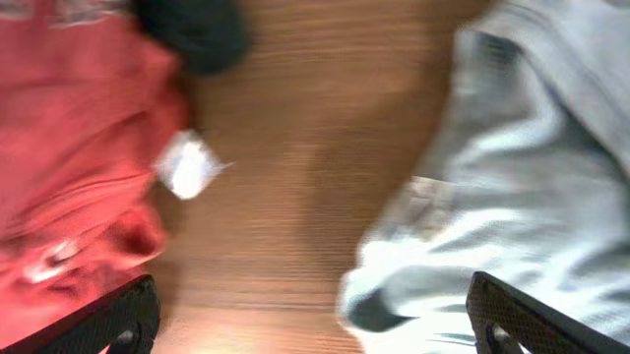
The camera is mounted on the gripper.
What is the distance that the fingertips are from the cloth located at (93, 112) (mm)?
163 millimeters

